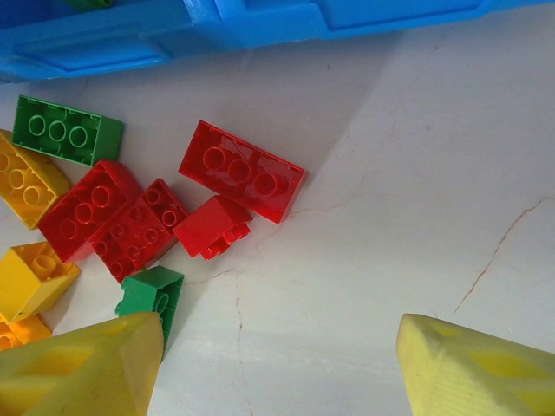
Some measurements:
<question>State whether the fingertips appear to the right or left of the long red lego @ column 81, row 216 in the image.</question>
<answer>Right.</answer>
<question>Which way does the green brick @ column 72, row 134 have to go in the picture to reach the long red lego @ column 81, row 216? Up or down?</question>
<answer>Down.</answer>
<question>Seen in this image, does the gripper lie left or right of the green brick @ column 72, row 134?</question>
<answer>Right.</answer>
